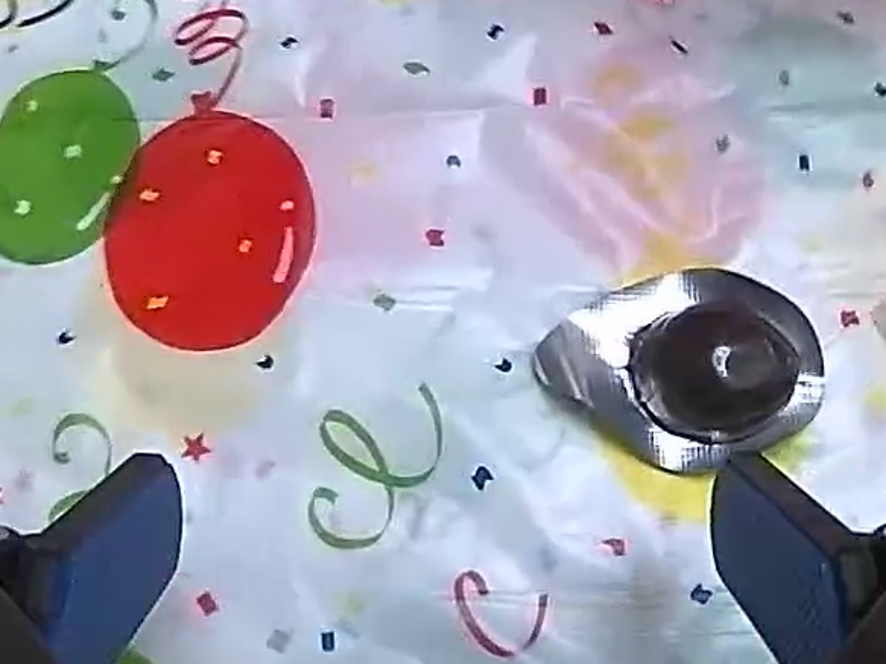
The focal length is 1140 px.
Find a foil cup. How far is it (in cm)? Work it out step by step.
Pixel: (683, 373)
Opposite edges: (585, 415), (808, 318)
Size in pixels = sqrt((808 - 585)**2 + (415 - 318)**2) = 243 px
True size ~ 4.4 cm
Depth = focal length * true size / size in pixels = 1140 * 4.4 / 243 = 20.6 cm
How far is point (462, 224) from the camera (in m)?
0.21
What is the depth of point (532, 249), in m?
0.21
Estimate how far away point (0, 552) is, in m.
0.10
